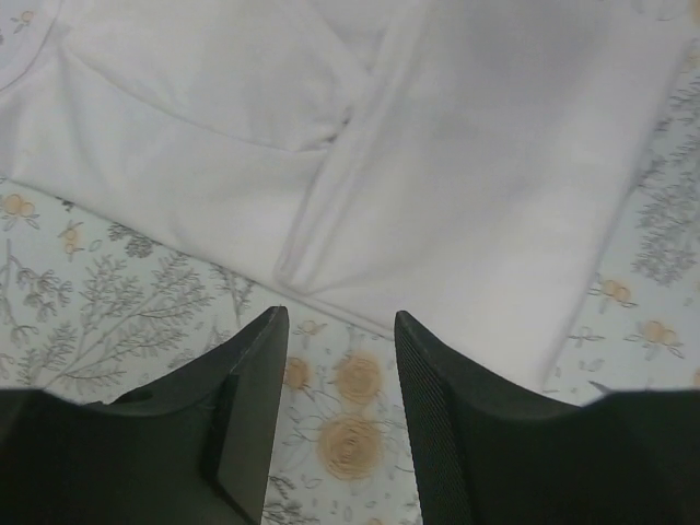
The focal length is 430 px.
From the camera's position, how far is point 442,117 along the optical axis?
0.884 ft

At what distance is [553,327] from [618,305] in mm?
42

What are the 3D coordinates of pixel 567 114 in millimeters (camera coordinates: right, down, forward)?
(142, -96, 268)

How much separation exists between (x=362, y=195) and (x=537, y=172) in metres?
0.110

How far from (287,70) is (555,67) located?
0.171 m

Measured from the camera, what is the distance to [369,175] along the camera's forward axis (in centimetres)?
26.8

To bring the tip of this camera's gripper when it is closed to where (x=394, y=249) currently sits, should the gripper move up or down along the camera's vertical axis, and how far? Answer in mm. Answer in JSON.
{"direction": "up", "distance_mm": 28}

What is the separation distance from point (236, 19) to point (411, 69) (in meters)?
0.118

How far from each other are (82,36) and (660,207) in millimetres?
385

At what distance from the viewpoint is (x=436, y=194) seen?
0.873ft

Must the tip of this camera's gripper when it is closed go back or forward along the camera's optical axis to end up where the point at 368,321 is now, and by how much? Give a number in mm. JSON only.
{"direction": "forward", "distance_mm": 113}

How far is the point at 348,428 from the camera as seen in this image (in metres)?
0.259

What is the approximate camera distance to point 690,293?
0.852 feet

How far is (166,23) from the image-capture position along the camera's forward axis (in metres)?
0.277

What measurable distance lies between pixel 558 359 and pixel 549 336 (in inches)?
0.58

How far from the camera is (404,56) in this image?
0.893 feet

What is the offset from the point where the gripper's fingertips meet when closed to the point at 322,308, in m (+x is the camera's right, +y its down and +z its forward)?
(-0.010, 0.008, 0.114)

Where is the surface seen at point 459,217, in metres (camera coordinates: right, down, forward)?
(0.073, -0.030, 0.265)

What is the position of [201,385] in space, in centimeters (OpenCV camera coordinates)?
(-2.6, 2.2, 8.0)

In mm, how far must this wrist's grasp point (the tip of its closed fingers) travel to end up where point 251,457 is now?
63

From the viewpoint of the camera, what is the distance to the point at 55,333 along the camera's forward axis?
0.266 meters

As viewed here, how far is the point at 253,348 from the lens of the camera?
0.103 meters
